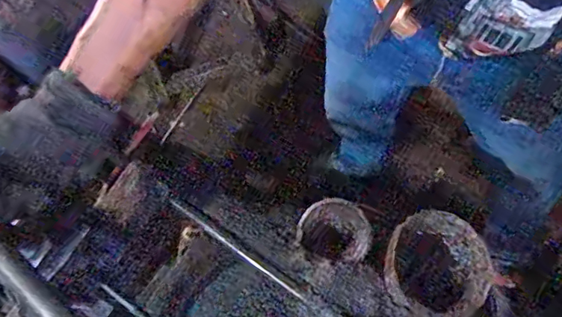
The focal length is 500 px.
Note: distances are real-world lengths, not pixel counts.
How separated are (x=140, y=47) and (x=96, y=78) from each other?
0.045 m

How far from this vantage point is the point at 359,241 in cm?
57.7

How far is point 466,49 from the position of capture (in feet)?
1.736

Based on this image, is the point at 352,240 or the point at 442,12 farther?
the point at 352,240

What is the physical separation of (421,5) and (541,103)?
186mm

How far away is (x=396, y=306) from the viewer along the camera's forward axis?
0.540 metres

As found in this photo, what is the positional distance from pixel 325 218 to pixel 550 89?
287 mm

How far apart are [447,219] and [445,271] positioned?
62 millimetres

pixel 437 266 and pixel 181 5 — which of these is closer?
pixel 181 5

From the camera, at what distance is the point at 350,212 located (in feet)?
1.916

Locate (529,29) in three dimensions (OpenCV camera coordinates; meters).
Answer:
(0.230, -0.119, 0.462)

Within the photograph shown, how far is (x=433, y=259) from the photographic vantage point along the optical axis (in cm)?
58.2

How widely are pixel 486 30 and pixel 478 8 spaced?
0.025 m

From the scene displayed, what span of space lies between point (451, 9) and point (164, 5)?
0.919 ft

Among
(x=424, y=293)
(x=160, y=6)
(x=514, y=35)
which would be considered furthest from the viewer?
(x=424, y=293)

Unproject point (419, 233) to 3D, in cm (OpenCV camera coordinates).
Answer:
(16.6, 9.0, 59.9)

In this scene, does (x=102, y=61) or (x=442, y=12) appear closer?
(x=102, y=61)

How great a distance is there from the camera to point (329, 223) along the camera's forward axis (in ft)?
1.933

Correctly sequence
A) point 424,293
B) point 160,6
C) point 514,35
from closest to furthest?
point 160,6, point 514,35, point 424,293

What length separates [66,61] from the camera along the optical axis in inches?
16.70

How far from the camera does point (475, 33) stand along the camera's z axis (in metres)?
0.495

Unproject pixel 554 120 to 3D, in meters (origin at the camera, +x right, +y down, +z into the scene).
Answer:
(0.313, -0.043, 0.570)

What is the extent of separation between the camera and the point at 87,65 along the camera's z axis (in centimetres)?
41.9
